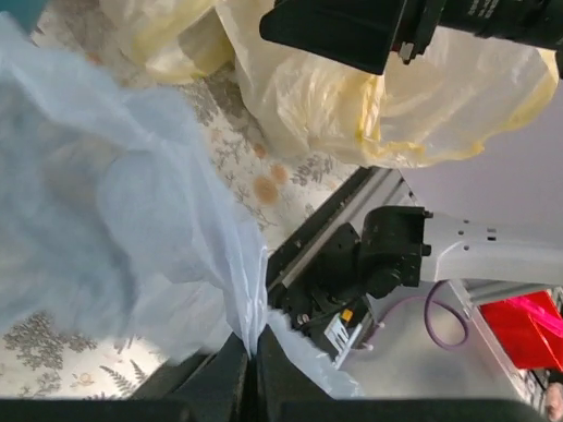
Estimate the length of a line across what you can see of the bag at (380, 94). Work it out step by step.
Physical span ≈ 37.1 cm
Endpoints: (236, 71), (533, 119)
Apparent span = √((533 - 236)² + (119 - 71)²) = 301 px
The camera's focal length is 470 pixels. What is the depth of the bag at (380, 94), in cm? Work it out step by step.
Depth = focal length · physical span / apparent span = 470 · 37.1 / 301 = 57.9 cm
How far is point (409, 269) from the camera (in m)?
0.49
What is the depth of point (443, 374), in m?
0.73
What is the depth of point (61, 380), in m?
0.38
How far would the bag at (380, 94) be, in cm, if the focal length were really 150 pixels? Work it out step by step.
Depth = focal length · physical span / apparent span = 150 · 37.1 / 301 = 18.5 cm
